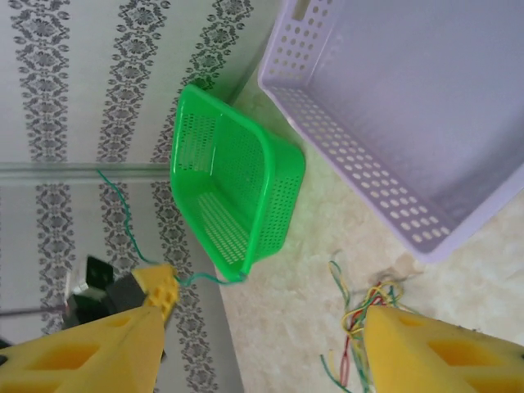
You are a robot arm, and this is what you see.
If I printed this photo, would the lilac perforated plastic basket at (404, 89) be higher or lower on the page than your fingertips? Higher
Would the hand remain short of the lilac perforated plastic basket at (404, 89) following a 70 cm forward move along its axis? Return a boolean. False
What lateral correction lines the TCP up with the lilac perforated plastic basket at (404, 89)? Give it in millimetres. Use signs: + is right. 160
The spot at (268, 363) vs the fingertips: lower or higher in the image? Lower
